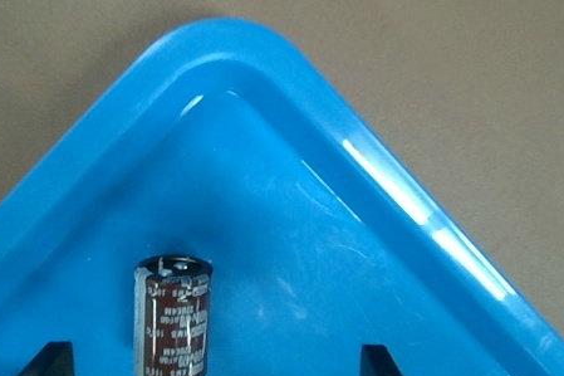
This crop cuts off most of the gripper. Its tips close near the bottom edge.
The tray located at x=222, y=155: how far in front of the fingers, along the direction the hand points? Roughly is fine. Use a full sentence.
=> Moving straight along its axis, the tool tip reaches the level of the tray after 4 centimetres.
So is the dark cylindrical capacitor left of the fingers, or right of them? Use a full sentence.
=> Measured against the claw, the dark cylindrical capacitor lies left.
quick one: wrist camera frame, up or down for the fingers to point at the dark cylindrical capacitor
Use a full sentence.
=> In the gripper's camera frame, the direction toward the dark cylindrical capacitor is up.
What is the vertical displacement of the tray from the gripper axis in the gripper's frame? Roughly is fine. Use a full sentence.
=> According to the wrist camera, the tray sits relative to the claw's center line at 7 centimetres up.
How far into the scene is the dark cylindrical capacitor, counting from the camera? Roughly is fine. Use a full sentence.
=> The camera is separated from the dark cylindrical capacitor by 18 centimetres.
